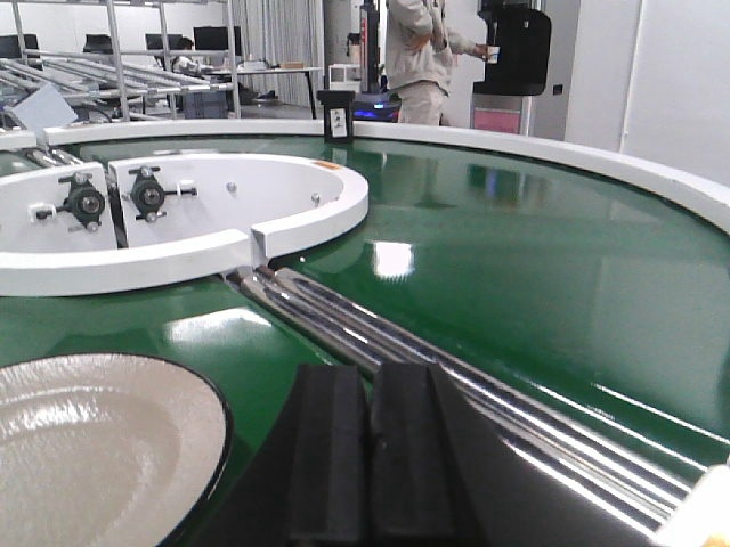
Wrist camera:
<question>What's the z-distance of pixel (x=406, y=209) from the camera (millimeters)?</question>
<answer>898 mm, roughly.</answer>
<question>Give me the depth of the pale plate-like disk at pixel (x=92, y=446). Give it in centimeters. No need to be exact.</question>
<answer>The camera is 35 cm from the pale plate-like disk at pixel (x=92, y=446).</answer>
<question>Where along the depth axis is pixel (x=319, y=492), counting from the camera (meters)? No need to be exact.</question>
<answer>Somewhere near 0.08 m.</answer>
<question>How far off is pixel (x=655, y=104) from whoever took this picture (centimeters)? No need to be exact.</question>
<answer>It's roughly 288 cm from the lens.</answer>
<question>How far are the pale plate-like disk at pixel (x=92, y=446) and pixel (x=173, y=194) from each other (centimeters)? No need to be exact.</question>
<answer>80 cm</answer>
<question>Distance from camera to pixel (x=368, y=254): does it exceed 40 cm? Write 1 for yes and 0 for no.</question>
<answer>1</answer>
